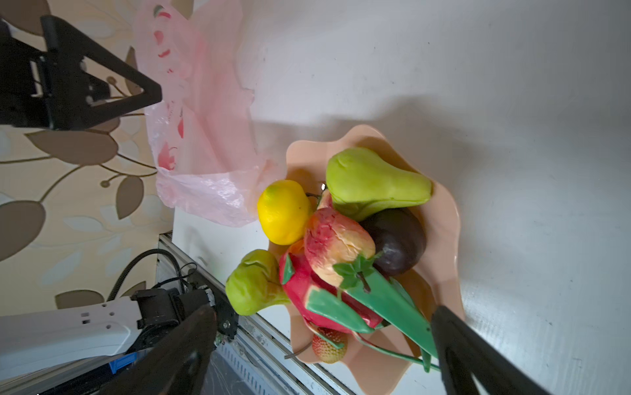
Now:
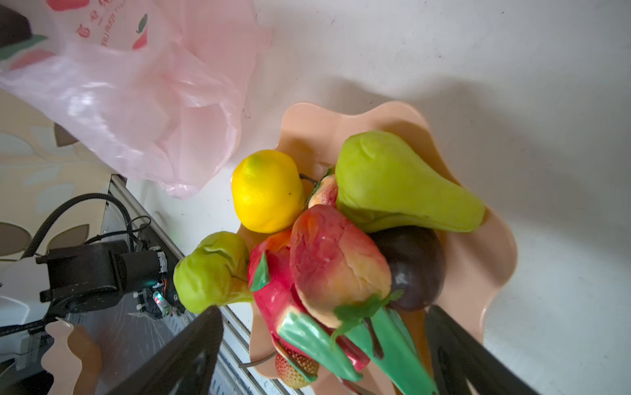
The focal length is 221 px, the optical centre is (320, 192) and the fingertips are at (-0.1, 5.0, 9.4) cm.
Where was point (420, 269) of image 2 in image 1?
[397, 237]
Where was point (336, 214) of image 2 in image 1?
[330, 210]
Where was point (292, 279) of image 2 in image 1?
[309, 267]
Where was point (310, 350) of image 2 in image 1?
[331, 316]
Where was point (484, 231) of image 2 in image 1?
[436, 201]
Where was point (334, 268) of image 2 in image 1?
[330, 243]
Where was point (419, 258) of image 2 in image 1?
[395, 229]
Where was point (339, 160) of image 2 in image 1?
[326, 174]
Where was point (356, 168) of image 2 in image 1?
[337, 176]
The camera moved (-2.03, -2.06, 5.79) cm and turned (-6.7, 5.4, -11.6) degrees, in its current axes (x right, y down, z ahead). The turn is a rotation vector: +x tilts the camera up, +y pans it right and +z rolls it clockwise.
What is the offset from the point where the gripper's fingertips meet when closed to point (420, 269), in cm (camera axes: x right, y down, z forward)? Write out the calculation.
Same point in image 1: (397, 237)
Lens distortion: small
Corrected for the turn = (397, 237) rotated by (6.7, -5.4, 11.6) degrees = (366, 222)
Parallax in x = 366 - 420 = -54 px
Pixels from centre = 366 - 320 = 46 px
Depth = (focal length * move right - pixels from centre * move ahead) / parallax = (221 * (-2.03) - 46 * 5.79) / (-54) = (-448.63 - 266.34) / (-54) = -714.97 / (-54) = 13.2 cm
Right of the camera: about 5.9 cm
Down from the camera: about 4.3 cm
From the fingertips = (right, down, depth) - fingertips = (5.9, 4.3, 13.2) - (-0.1, 5.0, 9.4) = (6.0, -0.7, 3.8) cm
Would the fingertips close on that exact spot? no
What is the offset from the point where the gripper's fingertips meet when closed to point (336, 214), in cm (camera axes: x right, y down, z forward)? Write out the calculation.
Same point in image 1: (330, 210)
Lens distortion: small
Corrected for the turn = (330, 210) rotated by (6.7, -5.4, 11.6) degrees = (308, 184)
Parallax in y = 184 - 214 = -30 px
Pixels from centre = 184 - 192 = -8 px
Depth = (focal length * move down - pixels from centre * move ahead) / parallax = (221 * (-2.06) - (-8) * 5.79) / (-30) = (-455.26 - (-46.32)) / (-30) = -408.94 / (-30) = 13.6 cm
Right of the camera: about 1.0 cm
Down from the camera: about 1.2 cm
From the fingertips = (right, down, depth) - fingertips = (1.0, 1.2, 13.6) - (-0.1, 5.0, 9.4) = (1.1, -3.8, 4.2) cm
Would the fingertips close on that exact spot? no
